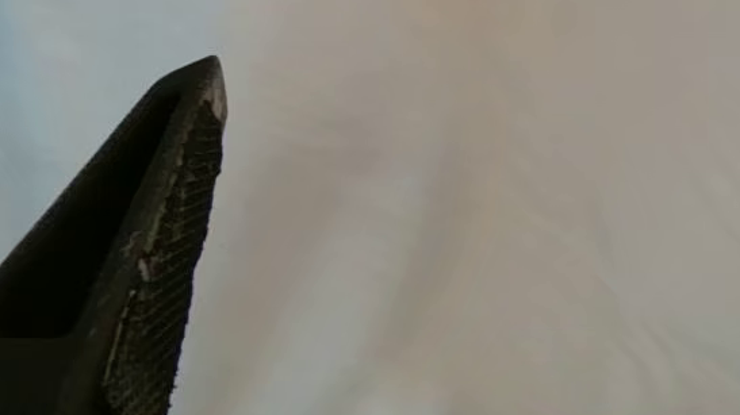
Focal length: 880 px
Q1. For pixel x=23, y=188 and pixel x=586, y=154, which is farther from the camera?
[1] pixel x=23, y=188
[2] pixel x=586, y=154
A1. 2

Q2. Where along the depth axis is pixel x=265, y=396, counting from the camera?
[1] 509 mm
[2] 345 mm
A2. 2

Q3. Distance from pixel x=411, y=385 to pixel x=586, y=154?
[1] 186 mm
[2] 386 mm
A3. 1

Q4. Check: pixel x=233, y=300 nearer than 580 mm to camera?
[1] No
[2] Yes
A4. 2

